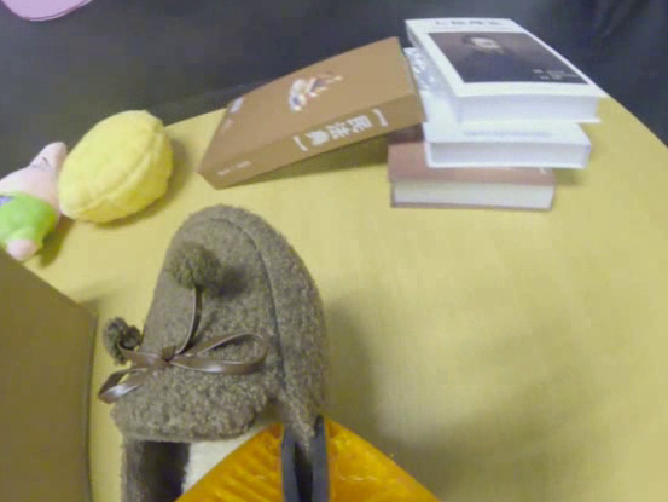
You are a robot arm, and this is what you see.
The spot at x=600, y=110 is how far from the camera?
I'd estimate 17.7in.
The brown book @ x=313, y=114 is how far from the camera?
I'd estimate 15.7in.
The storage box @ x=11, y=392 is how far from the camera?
I'd estimate 8.5in.
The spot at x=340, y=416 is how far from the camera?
I'd estimate 11.3in.
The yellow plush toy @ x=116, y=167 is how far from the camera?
I'd estimate 15.9in.
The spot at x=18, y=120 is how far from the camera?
I'd estimate 24.0in.
